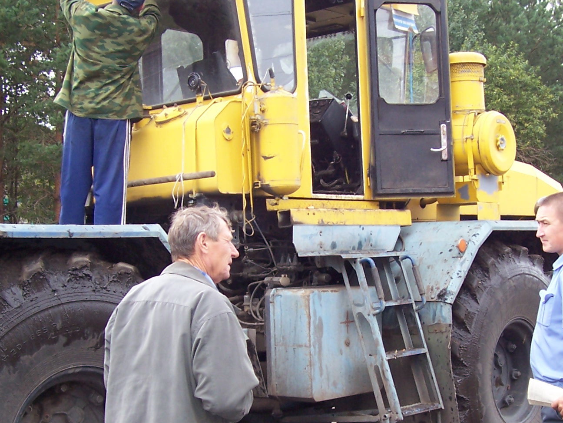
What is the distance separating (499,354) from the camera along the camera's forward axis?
19.6ft

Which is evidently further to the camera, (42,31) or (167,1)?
(42,31)

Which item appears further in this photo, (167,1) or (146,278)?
(167,1)

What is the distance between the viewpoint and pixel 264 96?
16.5 feet

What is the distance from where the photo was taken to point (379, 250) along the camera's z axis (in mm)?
5645

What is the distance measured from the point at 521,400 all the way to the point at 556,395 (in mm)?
2486

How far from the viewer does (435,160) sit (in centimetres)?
595

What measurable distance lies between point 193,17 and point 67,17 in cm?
72

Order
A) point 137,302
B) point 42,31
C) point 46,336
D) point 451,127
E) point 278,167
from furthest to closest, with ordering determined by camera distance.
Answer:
point 42,31
point 451,127
point 278,167
point 46,336
point 137,302

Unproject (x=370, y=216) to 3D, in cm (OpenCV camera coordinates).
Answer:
(56, 4, 564)

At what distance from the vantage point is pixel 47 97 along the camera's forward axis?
668 inches

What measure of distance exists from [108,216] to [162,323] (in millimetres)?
1858

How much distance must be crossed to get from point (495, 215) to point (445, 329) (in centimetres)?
139

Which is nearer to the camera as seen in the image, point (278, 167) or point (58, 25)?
point (278, 167)

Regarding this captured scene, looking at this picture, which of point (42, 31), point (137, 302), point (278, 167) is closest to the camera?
point (137, 302)

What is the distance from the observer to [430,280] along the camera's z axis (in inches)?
219

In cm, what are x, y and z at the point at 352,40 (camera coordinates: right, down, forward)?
(48, -113, 605)

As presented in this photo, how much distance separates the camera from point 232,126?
503 cm

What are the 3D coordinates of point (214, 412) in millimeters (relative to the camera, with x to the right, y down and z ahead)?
(-225, 672, 2984)

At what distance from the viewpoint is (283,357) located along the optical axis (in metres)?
4.91

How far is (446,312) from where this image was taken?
543 cm

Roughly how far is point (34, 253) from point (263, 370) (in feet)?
5.20

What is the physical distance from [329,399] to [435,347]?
78 cm
